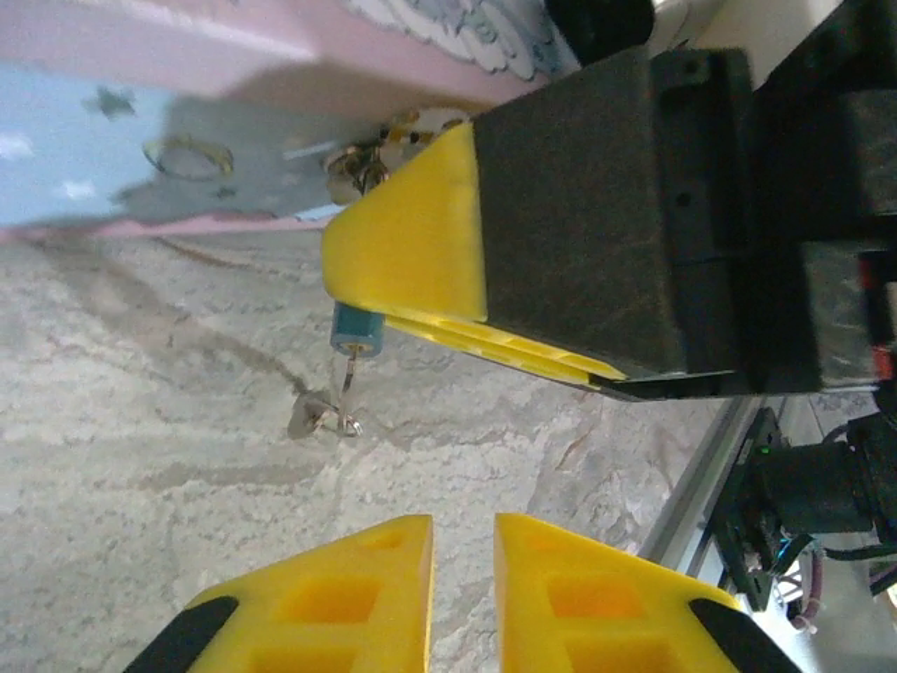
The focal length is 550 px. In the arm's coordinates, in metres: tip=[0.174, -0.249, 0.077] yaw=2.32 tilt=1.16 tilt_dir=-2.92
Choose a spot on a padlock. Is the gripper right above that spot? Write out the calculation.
Padlock: at (358, 325)
Spot straight below the gripper: (258, 556)
Offset right in the picture ≈ -0.011 m, ignoring height (the point only appears right of the landing spot because of the viewpoint)
Offset up in the picture ≈ 0.042 m
Picture right, in the arm's axes = (cos(yaw), sin(yaw)) = (cos(2.32), sin(2.32)) = (-0.681, 0.732)
Picture up, in the arm's axes = (-sin(yaw), cos(yaw)) = (-0.732, -0.681)
Move = offset right × picture right + offset up × picture up = -0.011 × (-0.681, 0.732) + 0.042 × (-0.732, -0.681) = (-0.023, -0.037) m
Target = tip + move = (0.174, -0.249) + (-0.023, -0.037) = (0.151, -0.286) m
Length of the move = √((-0.023)² + (-0.037)²) = 0.044 m
Lined up (within 0.02 m)? 0.044 ≥ 0.02, so no
